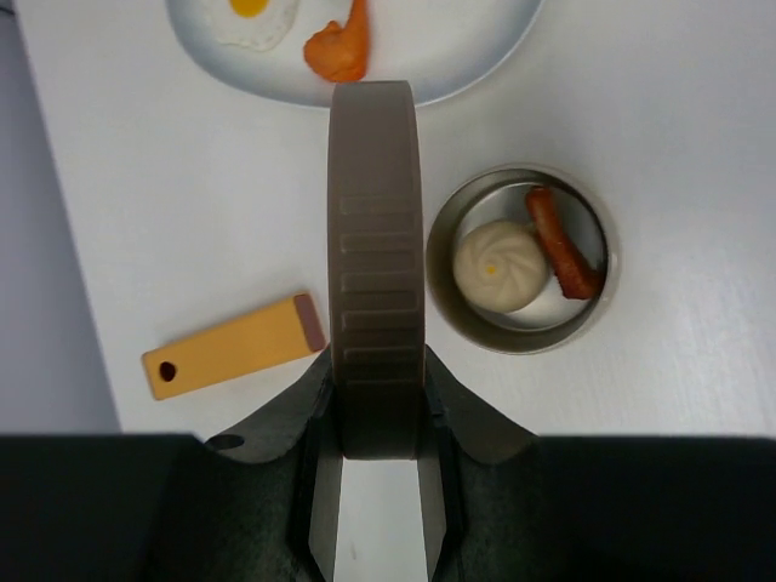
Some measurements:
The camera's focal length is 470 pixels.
Prompt: Bucketing x into two bins where bin 0 is the right half, which does the sausage fall in, column 1 or column 0?
Response: column 0

Prompt: Which side of the lid, right or left from the camera's view, can a gripper come in from sideways with no risk of bumping the sausage?
Response: left

Prompt: Numbering them 1 and 2 from the right in this photo, which gets number 1, the fried egg at (249, 18) or the beige bun?
Response: the beige bun

